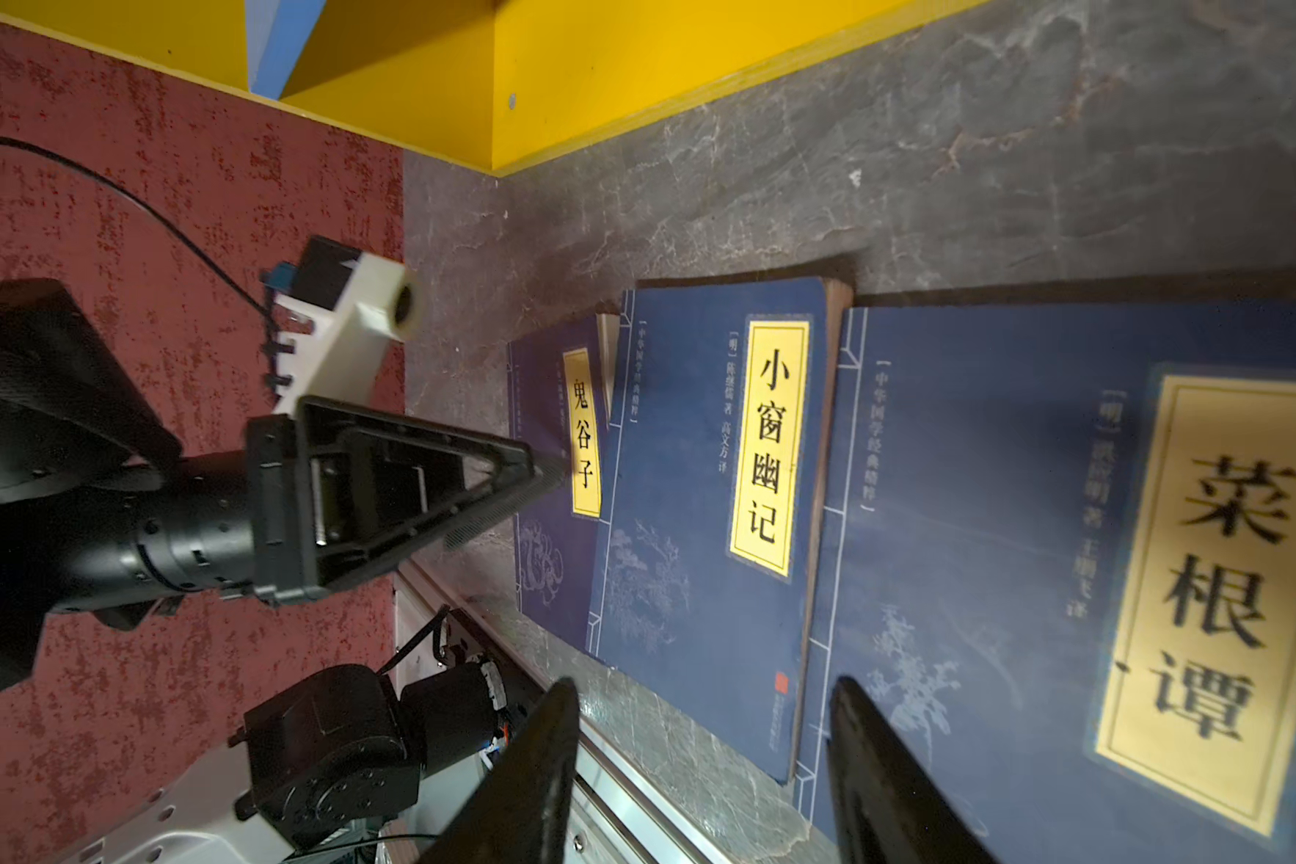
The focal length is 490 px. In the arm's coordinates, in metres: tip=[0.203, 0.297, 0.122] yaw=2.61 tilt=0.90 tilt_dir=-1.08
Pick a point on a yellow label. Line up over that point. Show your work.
Yellow label: pixel (1259, 448)
Where the gripper would land: (915, 581)
Gap right in the picture ≈ 0.074 m
Gap up in the picture ≈ 0.045 m
Picture right, in the arm's axes = (cos(yaw), sin(yaw)) = (cos(2.61), sin(2.61)) = (-0.862, 0.507)
Picture up, in the arm's axes = (-sin(yaw), cos(yaw)) = (-0.507, -0.862)
Move = gap right · picture right + gap up · picture up = 0.074 · (-0.862, 0.507) + 0.045 · (-0.507, -0.862) = (-0.087, -0.001) m
Goal = tip + move = (0.203, 0.297) + (-0.087, -0.001) = (0.116, 0.296) m
Length of the move = √((-0.087)² + (-0.001)²) = 0.087 m
Already lined up (within 0.02 m)? 0.087 ≥ 0.02, so no
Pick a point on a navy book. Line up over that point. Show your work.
Navy book: pixel (560, 359)
Where the gripper would land: (915, 581)
Gap right in the picture ≈ -0.213 m
Gap up in the picture ≈ 0.081 m
Picture right, in the arm's axes = (cos(yaw), sin(yaw)) = (cos(2.61), sin(2.61)) = (-0.862, 0.507)
Picture up, in the arm's axes = (-sin(yaw), cos(yaw)) = (-0.507, -0.862)
Move = gap right · picture right + gap up · picture up = -0.213 · (-0.862, 0.507) + 0.081 · (-0.507, -0.862) = (0.143, -0.178) m
Goal = tip + move = (0.203, 0.297) + (0.143, -0.178) = (0.346, 0.119) m
Length of the move = √(0.143² + (-0.178)²) = 0.228 m
Already lined up (within 0.02 m)? 0.228 ≥ 0.02, so no
